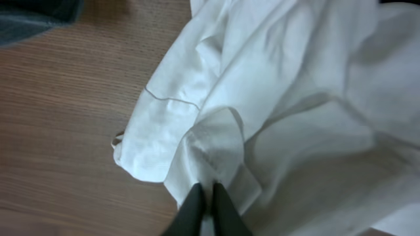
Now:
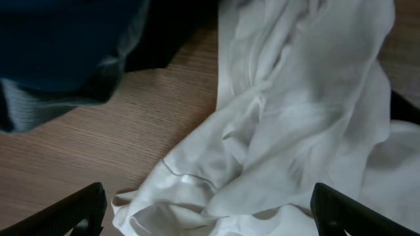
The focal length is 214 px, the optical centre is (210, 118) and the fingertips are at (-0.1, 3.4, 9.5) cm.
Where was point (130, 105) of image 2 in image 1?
[108, 39]
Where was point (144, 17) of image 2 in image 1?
out of view
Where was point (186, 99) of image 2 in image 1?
[160, 23]
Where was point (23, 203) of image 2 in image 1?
[37, 156]
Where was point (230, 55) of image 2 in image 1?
out of view
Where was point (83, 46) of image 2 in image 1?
out of view
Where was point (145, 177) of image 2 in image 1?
[133, 109]
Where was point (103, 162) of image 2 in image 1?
[96, 105]
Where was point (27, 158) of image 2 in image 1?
[29, 112]
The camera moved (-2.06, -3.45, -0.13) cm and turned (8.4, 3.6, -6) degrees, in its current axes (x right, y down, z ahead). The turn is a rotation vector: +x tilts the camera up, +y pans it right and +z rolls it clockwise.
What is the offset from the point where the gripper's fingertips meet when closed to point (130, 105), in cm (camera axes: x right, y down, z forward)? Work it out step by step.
Match in image 1: (108, 39)
Lens distortion: small
Without the rotation = (108, 39) rotated by (-8.4, -3.6, 6) degrees = (103, 61)
Disparity in y = 61 - 105 = -44 px
Pixels from centre = 61 - 118 = -57 px
Depth = (focal length * move down - pixels from centre * move ahead) / disparity = (214 * (-3.45) - (-57) * (-0.13)) / (-44) = (-738.3 - 7.41) / (-44) = -745.71 / (-44) = 16.9 cm
Right of the camera = (x - centre x) * depth / focal length = (130 - 210) * 16.9 / 214 = -6.3 cm
Down from the camera = (y - centre y) * depth / focal length = (105 - 118) * 16.9 / 214 = -1.0 cm
Offset = (right, down, depth) - fingertips = (-6.3, -1.0, 16.9) - (-0.1, 3.4, 9.5) = (-6.2, -4.4, 7.4) cm
Between the fingers? no
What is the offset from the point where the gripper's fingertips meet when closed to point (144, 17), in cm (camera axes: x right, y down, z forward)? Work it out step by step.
Match in image 1: out of view, so can't triangulate
Estimated depth ~ 10.2 cm
Right of the camera = (x - centre x) * depth / focal length = (144 - 210) * 10.2 / 214 = -3.1 cm
Down from the camera = (y - centre y) * depth / focal length = (17 - 118) * 10.2 / 214 = -4.8 cm
Offset = (right, down, depth) - fingertips = (-3.1, -4.8, 10.2) - (-0.1, 3.4, 9.5) = (-3.0, -8.2, 0.7) cm
Between the fingers? no
